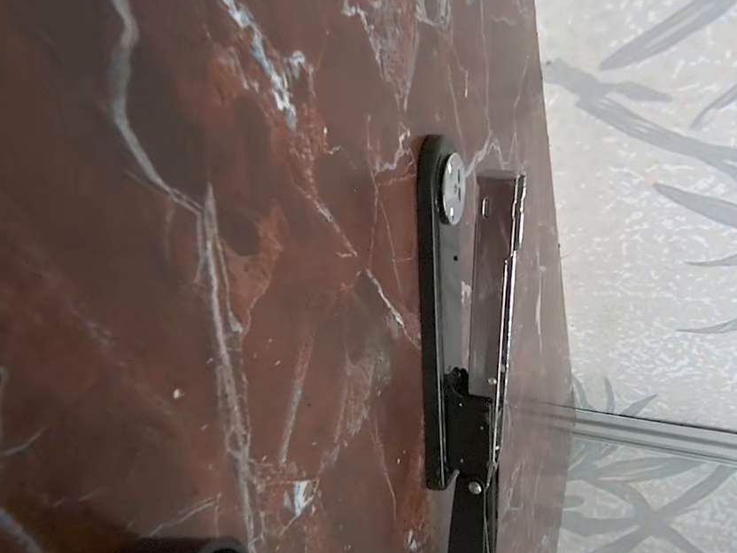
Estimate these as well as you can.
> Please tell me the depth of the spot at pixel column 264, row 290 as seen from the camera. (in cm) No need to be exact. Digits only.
15
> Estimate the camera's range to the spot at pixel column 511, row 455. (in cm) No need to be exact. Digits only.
46
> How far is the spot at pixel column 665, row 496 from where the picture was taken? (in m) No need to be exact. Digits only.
0.86
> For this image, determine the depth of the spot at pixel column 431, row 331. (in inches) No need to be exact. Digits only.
10
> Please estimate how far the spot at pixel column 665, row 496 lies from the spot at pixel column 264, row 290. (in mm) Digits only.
895
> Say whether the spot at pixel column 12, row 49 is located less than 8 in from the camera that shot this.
Yes
